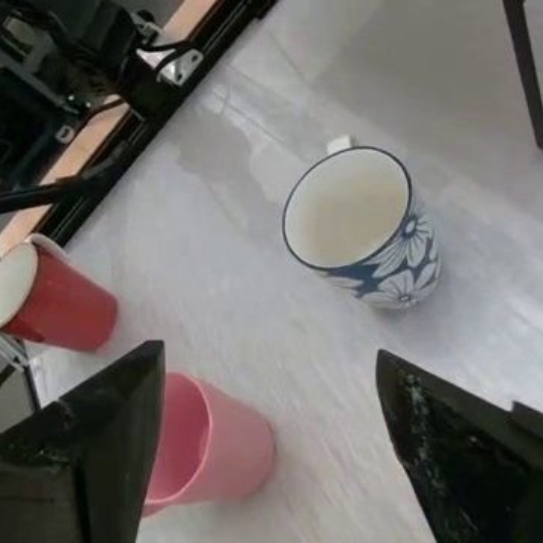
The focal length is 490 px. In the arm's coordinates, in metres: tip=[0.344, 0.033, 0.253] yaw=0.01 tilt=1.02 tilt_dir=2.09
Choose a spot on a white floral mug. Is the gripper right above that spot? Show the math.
White floral mug: at (358, 227)
Where the gripper would land: (507, 462)
Gap right in the image ≈ -0.031 m
Gap up in the image ≈ 0.127 m
Image right, in the arm's axes = (cos(yaw), sin(yaw)) = (cos(0.01), sin(0.01)) = (1.000, 0.010)
Image up, in the arm's axes = (-sin(yaw), cos(yaw)) = (-0.010, 1.000)
Move = gap right × image right + gap up × image up = -0.031 × (1.000, 0.010) + 0.127 × (-0.010, 1.000) = (-0.032, 0.127) m
Goal = tip + move = (0.344, 0.033) + (-0.032, 0.127) = (0.312, 0.160) m
Length of the move = √((-0.032)² + 0.127²) = 0.131 m
Lined up (within 0.02 m)? 0.131 ≥ 0.02, so no
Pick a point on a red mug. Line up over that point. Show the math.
Red mug: at (50, 294)
Where the gripper would land: (507, 462)
Gap right in the image ≈ -0.342 m
Gap up in the image ≈ 0.168 m
Image right, in the arm's axes = (cos(yaw), sin(yaw)) = (cos(0.01), sin(0.01)) = (1.000, 0.010)
Image up, in the arm's axes = (-sin(yaw), cos(yaw)) = (-0.010, 1.000)
Move = gap right × image right + gap up × image up = -0.342 × (1.000, 0.010) + 0.168 × (-0.010, 1.000) = (-0.344, 0.165) m
Goal = tip + move = (0.344, 0.033) + (-0.344, 0.165) = (0.000, 0.198) m
Length of the move = √((-0.344)² + 0.165²) = 0.382 m
Lined up before the move (within 0.02 m)? 0.382 ≥ 0.02, so no
